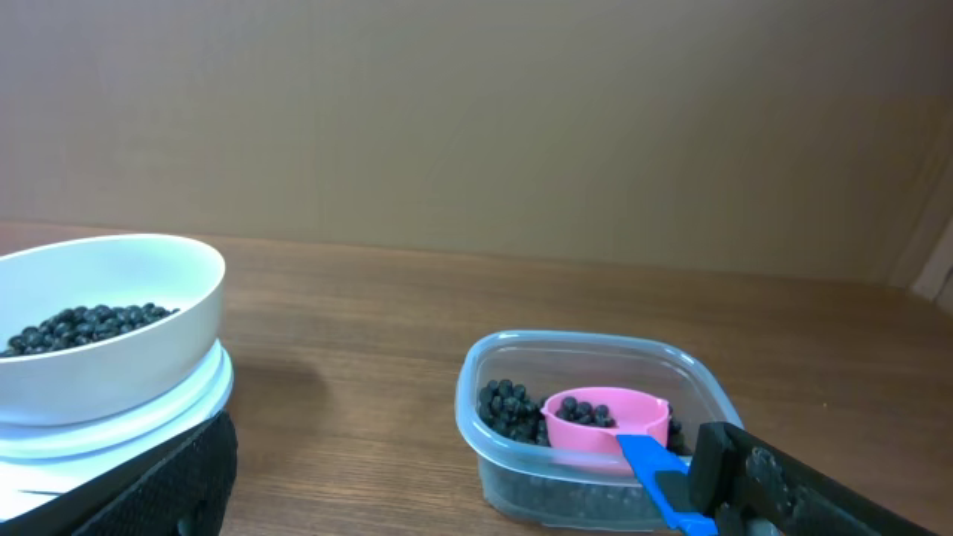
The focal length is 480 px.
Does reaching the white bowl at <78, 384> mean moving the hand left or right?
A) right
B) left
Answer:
B
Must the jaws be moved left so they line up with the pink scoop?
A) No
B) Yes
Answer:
A
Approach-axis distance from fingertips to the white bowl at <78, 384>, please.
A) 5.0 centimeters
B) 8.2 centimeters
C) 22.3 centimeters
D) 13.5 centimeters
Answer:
D
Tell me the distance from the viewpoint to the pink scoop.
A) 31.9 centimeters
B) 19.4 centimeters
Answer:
A
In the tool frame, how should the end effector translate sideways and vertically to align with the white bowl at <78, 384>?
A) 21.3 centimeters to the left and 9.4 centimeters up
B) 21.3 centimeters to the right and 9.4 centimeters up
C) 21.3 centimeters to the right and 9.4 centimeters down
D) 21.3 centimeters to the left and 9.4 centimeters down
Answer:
D
